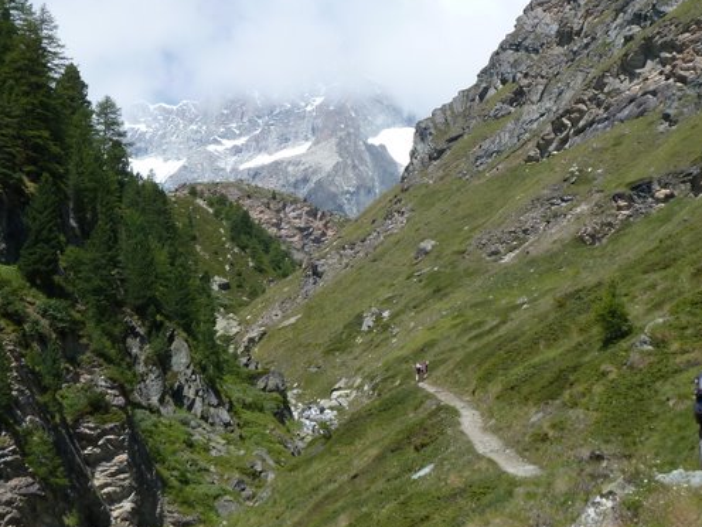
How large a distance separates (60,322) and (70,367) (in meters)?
2.75

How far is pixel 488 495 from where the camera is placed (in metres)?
25.2

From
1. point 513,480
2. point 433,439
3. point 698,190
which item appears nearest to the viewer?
point 513,480

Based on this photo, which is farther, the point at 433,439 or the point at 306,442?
the point at 306,442

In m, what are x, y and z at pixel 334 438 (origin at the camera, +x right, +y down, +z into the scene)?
(-0.88, 10.25, 49.78)

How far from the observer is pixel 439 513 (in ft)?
85.6

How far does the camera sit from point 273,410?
7514 cm

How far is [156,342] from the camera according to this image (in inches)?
2419

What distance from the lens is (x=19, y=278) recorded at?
52546mm

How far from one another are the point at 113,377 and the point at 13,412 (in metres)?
12.8

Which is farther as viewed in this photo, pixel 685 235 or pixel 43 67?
pixel 43 67

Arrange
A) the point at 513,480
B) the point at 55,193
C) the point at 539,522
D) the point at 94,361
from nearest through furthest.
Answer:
the point at 539,522
the point at 513,480
the point at 94,361
the point at 55,193

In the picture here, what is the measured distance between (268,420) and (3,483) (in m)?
33.9

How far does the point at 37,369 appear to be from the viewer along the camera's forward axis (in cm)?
4538

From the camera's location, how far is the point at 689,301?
112 feet

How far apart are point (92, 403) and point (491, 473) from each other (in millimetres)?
28254

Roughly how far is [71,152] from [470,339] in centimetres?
3725

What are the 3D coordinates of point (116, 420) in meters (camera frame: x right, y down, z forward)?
(-13.13, 8.80, 48.99)

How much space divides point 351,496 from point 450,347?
112ft

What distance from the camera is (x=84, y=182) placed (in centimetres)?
6845

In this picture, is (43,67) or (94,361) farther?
(43,67)

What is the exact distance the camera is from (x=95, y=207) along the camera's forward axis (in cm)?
7111

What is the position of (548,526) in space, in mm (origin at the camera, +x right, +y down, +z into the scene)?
(4201, 5565, 17613)
